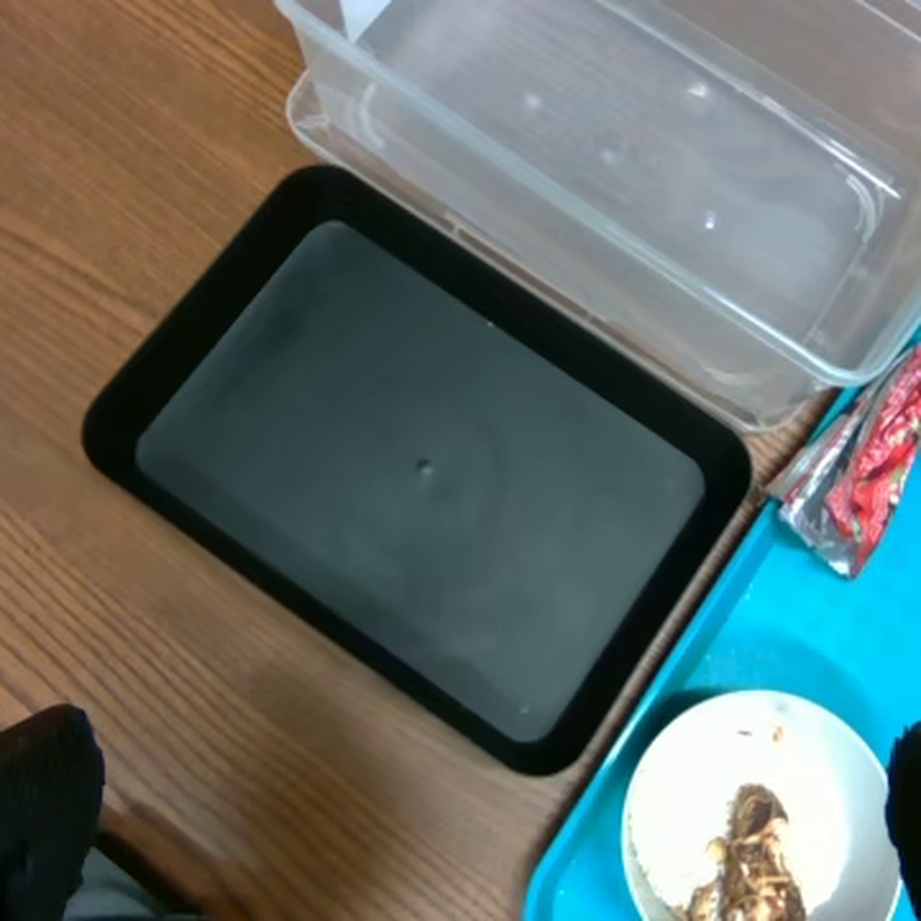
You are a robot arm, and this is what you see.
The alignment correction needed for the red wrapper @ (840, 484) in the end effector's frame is 166 mm to the right and 115 mm down.
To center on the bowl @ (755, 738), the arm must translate right.
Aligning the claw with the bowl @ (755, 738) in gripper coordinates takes 119 mm to the right and 212 mm down.
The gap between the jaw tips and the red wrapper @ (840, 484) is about 350 mm.
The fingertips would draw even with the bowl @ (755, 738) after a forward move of 218 mm.
